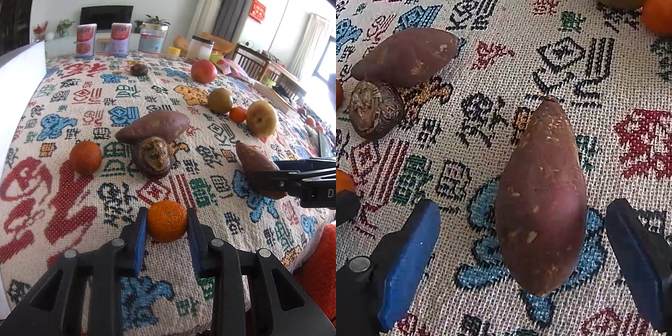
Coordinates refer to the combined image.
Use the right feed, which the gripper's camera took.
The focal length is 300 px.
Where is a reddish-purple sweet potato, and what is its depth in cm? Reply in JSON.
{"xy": [541, 195], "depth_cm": 11.3}
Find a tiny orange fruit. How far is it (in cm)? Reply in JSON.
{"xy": [661, 14], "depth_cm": 16.5}
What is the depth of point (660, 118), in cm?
15.5
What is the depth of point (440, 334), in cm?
12.4
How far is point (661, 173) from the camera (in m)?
0.141
